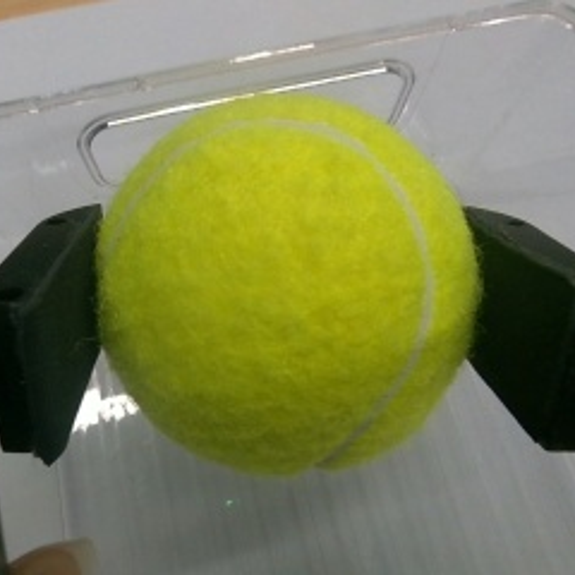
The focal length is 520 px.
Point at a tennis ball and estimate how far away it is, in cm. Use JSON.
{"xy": [288, 288], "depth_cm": 7.9}
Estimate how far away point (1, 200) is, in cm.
15.0
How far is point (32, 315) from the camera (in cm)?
7.5
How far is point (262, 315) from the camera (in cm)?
7.9
